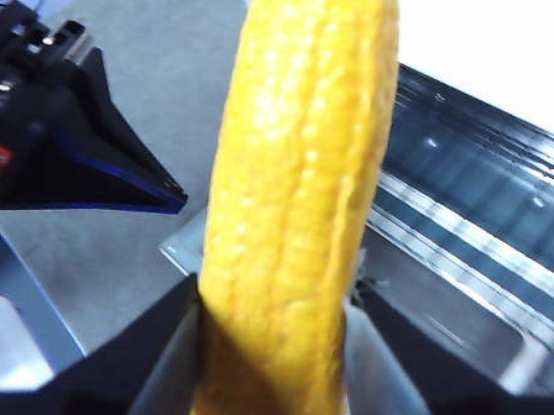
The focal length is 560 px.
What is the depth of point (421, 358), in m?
0.083
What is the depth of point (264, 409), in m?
0.103
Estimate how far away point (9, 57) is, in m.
0.252
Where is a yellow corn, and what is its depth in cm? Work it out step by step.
Pixel: (301, 169)
Endpoints: (210, 190), (366, 214)
Size in the image = sqrt((366 - 210)^2 + (214 - 190)^2) = 158 px
True size ≈ 3.1 cm
Depth = focal length * true size / size in the image = 560 * 3.1 / 158 = 11.0 cm
